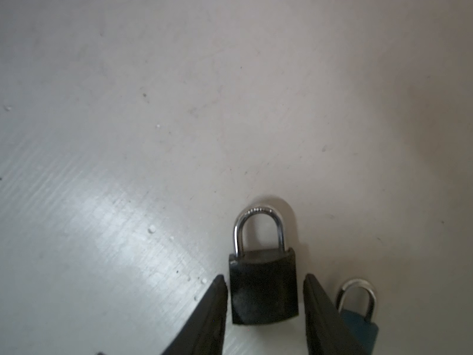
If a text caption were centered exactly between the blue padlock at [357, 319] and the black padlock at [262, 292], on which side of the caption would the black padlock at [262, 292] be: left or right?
Left
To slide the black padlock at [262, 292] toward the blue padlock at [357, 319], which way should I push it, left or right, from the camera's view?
Right
